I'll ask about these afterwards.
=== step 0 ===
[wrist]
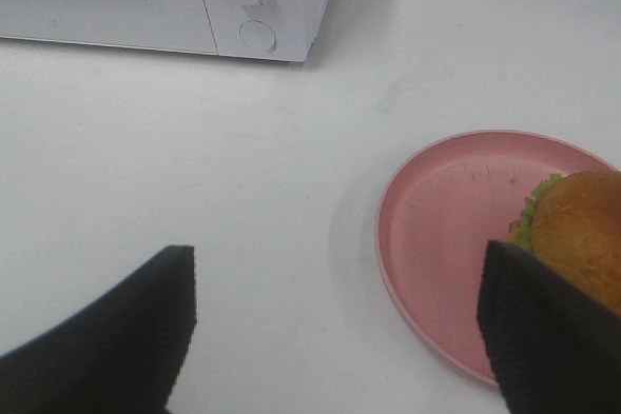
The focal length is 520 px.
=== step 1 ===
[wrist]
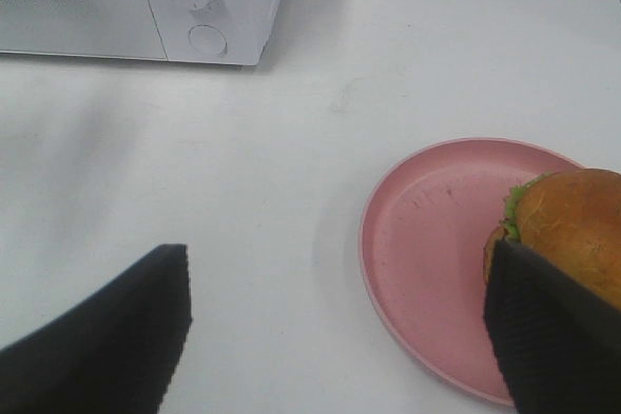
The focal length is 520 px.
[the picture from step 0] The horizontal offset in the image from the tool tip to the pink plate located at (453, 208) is 100 mm right.
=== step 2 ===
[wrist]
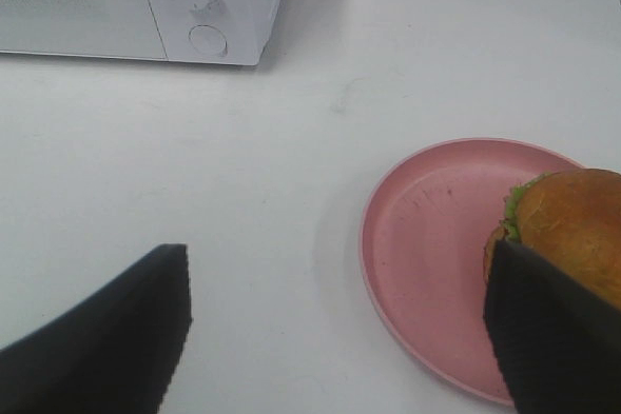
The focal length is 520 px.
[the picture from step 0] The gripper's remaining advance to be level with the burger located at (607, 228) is 155 mm.
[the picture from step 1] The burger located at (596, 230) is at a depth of 297 mm.
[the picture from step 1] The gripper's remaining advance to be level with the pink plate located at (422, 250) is 243 mm.
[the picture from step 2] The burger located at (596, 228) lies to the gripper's right.
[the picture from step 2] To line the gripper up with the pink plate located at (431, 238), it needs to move 78 mm right.
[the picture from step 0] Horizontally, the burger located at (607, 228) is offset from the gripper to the right.
